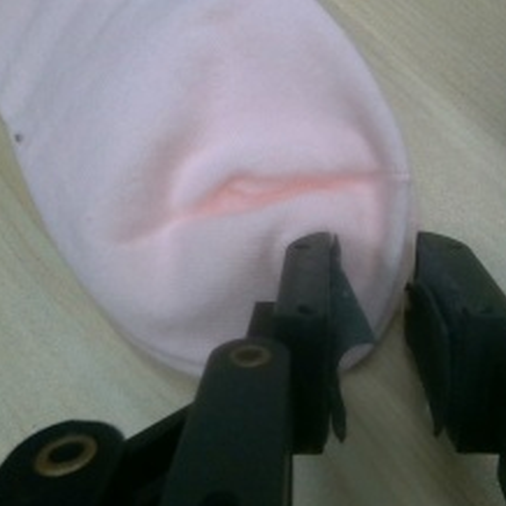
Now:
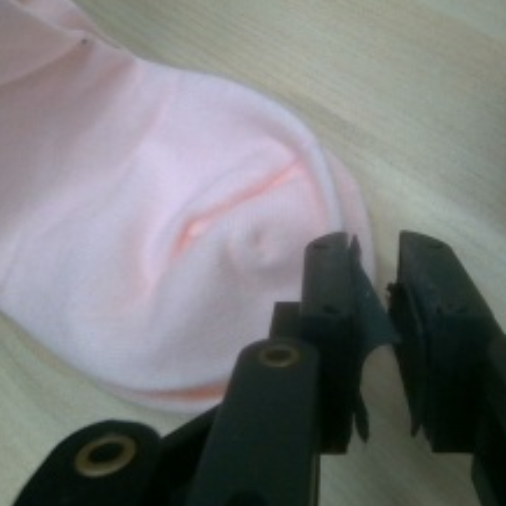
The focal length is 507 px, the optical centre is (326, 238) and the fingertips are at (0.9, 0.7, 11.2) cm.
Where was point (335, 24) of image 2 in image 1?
out of view
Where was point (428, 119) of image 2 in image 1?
[503, 70]
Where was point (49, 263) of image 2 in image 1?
[73, 143]
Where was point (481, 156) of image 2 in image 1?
out of view
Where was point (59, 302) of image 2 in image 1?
[76, 203]
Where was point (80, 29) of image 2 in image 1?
out of view
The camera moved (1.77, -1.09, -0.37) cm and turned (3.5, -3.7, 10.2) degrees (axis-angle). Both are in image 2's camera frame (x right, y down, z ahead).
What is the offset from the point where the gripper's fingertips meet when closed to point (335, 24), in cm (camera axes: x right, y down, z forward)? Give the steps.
In image 1: out of view, so can't triangulate
Depth by eye ≈ 14.2 cm
Right of the camera = (x − centre x) × depth ÷ focal length = (335 − 326) × 14.2 ÷ 507 = 0.3 cm
Down from the camera = (y − centre y) × depth ÷ focal length = (24 − 238) × 14.2 ÷ 507 = -6.0 cm
From the fingertips = (right, down, depth) − fingertips = (0.3, -6.0, 14.2) − (0.9, 0.7, 11.2) = (-0.6, -6.7, 3.0) cm
Would closing now pinch that exact spot? no
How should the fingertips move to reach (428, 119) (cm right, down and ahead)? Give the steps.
In image 1: (503, 70)
Lens distortion: small
With the camera's turn undone = (503, 70) rotated by (-3.5, 3.7, -10.2) degrees = (506, 69)
Parallax in x = 506 − 428 = 78 px
Pixels from centre = 506 − 326 = 180 px
Depth = (focal length × move right − pixels from centre × move ahead) ÷ parallax = (507 × 1.77 − 180 × (-0.37)) ÷ 78 = (897.39 − (-66.6)) ÷ 78 = 963.99 ÷ 78 = 12.4 cm
Right of the camera = (x − centre x) × depth ÷ focal length = (428 − 326) × 12.4 ÷ 507 = 2.5 cm
Down from the camera = (y − centre y) × depth ÷ focal length = (119 − 238) × 12.4 ÷ 507 = -2.9 cm
From the fingertips = (right, down, depth) − fingertips = (2.5, -2.9, 12.4) − (0.9, 0.7, 11.2) = (1.6, -3.6, 1.2) cm
Would closing now pinch that exact spot? no
